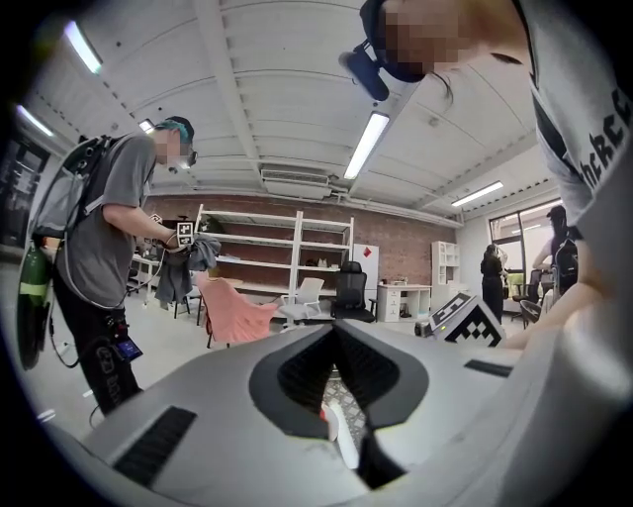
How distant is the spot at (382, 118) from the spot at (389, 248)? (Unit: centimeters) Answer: 274 centimeters
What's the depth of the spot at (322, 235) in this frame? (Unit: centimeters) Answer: 312 centimeters
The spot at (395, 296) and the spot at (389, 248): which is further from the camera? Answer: the spot at (389, 248)
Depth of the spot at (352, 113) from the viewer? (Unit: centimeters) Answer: 139 centimeters
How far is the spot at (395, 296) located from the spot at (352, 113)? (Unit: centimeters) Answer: 314 centimeters
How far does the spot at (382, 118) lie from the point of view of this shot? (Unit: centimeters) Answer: 114 centimeters
